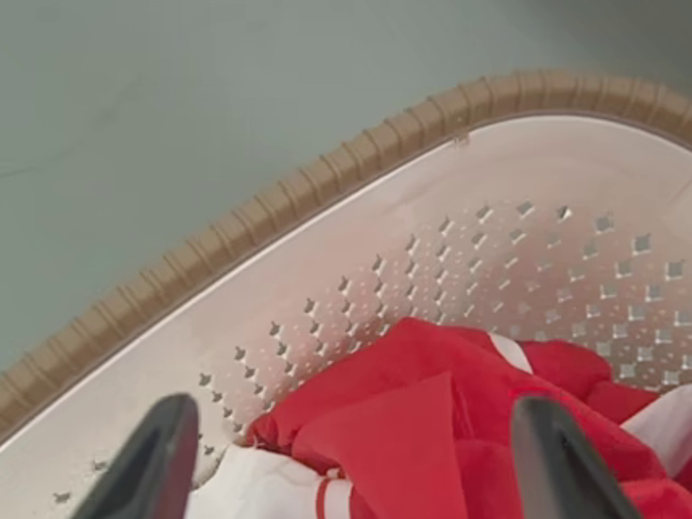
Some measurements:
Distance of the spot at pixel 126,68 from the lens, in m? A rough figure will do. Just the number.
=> 0.40
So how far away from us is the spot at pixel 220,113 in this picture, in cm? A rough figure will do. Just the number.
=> 39
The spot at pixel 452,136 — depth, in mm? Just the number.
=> 224
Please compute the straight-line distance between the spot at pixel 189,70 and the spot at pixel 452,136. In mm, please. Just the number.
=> 210
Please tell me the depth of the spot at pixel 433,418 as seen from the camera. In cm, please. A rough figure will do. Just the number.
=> 22
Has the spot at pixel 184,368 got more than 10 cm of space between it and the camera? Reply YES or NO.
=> YES
